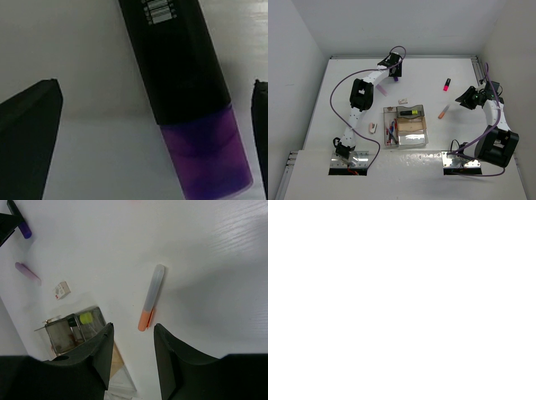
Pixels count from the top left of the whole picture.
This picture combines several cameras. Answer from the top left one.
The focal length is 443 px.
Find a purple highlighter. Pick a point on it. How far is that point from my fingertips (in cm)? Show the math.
Where the fingertips would meet: at (152, 90), depth ≈ 14.9 cm
Purple highlighter: at (173, 52), depth ≈ 14.7 cm
Ahead = object depth - fingertip depth = 14.7 - 14.9 = -0.2 cm
Right of the fingertips ≈ 0.7 cm
Down from the fingertips ≈ -1.3 cm
Total distance = √(ahead² + right² + down²) = √((-0.2)² + 0.7² + (-1.3)²) = 1.5 cm
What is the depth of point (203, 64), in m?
0.148
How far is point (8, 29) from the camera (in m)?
0.159
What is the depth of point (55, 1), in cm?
15.8
